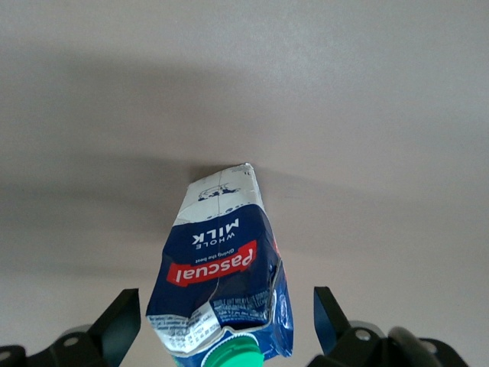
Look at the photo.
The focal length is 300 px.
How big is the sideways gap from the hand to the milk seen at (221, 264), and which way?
It's 0.1 inches left.
